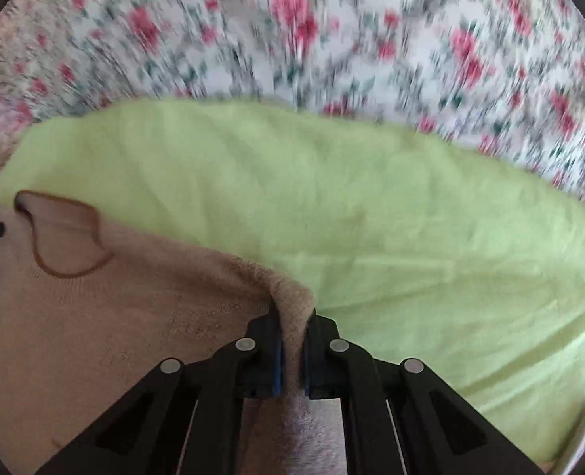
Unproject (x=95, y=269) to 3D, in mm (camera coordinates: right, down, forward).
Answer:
(-135, 22, 125)

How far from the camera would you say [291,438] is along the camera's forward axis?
72mm

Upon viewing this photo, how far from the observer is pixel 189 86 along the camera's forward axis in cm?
18.2

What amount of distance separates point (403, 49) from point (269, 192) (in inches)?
6.60

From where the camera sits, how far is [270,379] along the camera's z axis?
0.067m

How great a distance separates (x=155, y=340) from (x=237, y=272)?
2.49 inches

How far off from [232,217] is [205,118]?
8.6cm

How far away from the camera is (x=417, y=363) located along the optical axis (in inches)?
2.53

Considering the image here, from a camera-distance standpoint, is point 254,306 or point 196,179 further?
point 196,179

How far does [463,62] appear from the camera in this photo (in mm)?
149

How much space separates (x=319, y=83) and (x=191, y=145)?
117mm

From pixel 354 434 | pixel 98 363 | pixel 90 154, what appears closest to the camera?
pixel 354 434

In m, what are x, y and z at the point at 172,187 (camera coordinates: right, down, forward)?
(-0.084, -0.034, 0.152)

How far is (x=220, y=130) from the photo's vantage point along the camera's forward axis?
16.2 centimetres

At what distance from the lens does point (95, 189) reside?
5.85 inches

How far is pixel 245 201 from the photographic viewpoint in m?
0.152

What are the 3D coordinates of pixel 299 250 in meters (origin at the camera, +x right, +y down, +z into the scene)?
(0.004, 0.008, 0.142)

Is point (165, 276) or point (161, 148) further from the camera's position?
point (161, 148)

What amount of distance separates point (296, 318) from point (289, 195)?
81mm

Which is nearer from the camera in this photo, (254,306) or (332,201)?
(254,306)

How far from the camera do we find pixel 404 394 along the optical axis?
57 millimetres

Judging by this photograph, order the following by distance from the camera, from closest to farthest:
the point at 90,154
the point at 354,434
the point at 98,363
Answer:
the point at 354,434
the point at 98,363
the point at 90,154

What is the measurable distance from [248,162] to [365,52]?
0.136 metres
